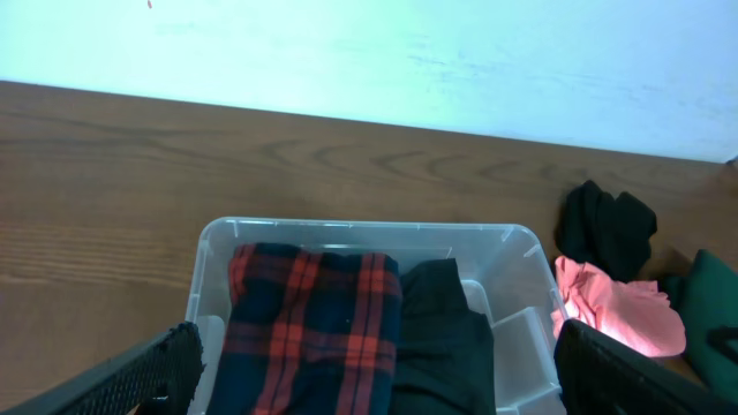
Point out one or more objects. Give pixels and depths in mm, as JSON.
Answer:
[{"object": "plaid garment", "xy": [310, 323], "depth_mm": 356}]

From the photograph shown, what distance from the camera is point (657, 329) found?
1.694 ft

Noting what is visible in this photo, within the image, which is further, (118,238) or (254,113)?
(254,113)

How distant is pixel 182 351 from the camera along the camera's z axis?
0.086 metres

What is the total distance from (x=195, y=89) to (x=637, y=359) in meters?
0.709

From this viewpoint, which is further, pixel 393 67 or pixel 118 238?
pixel 393 67

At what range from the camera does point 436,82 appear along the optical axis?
25.96 inches

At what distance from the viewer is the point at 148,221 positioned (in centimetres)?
51.4

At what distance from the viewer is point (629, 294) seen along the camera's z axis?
0.554 meters

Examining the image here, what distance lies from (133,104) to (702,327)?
37.47 inches

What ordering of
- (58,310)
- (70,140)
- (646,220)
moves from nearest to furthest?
(58,310)
(70,140)
(646,220)

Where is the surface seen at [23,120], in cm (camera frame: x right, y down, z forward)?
(-53.4, -13.5, 57.0)

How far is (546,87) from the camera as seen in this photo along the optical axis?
68.0 centimetres

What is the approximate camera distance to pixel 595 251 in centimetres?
59.4

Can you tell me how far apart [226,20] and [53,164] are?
32.7 centimetres

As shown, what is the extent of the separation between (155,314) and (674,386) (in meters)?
0.506

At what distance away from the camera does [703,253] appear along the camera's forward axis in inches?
23.54

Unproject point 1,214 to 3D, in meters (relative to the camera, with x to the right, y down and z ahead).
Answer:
(-0.479, 0.008, 0.481)
